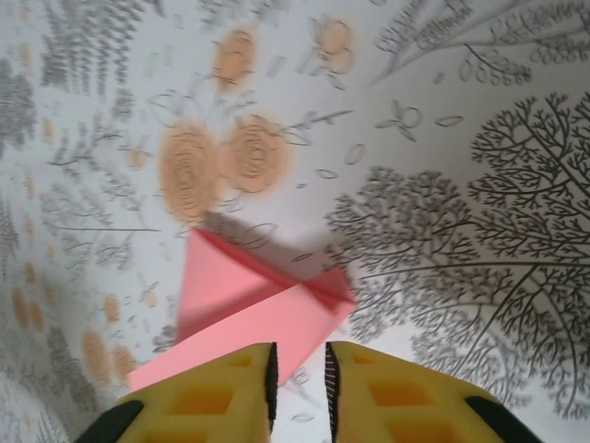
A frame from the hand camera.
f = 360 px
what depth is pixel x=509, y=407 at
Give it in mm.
About 98 mm from the camera.
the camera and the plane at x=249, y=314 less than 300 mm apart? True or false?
True
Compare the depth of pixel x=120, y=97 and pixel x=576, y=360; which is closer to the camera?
pixel x=576, y=360
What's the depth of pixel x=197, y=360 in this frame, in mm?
It's roughly 178 mm from the lens.
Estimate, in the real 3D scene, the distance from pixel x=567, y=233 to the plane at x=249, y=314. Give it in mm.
They're about 114 mm apart.
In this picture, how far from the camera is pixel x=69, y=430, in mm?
I'd say 302 mm.
